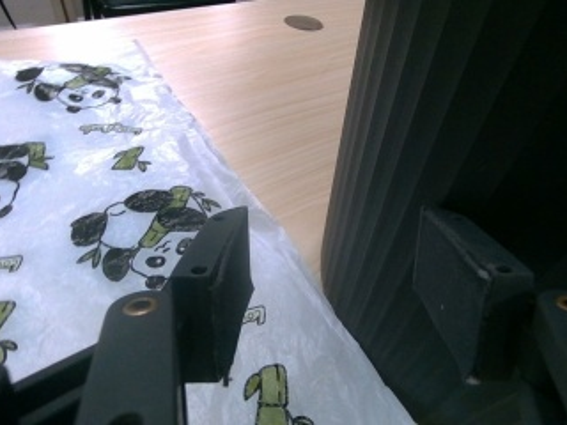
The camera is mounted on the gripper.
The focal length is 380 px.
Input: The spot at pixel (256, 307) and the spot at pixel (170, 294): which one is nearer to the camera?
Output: spot at pixel (170, 294)
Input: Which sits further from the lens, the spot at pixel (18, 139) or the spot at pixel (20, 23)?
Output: spot at pixel (20, 23)
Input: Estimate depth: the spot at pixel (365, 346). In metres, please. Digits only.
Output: 0.182
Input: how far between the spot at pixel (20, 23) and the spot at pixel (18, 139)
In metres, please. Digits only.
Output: 1.311
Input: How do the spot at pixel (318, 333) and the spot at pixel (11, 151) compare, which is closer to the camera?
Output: spot at pixel (318, 333)
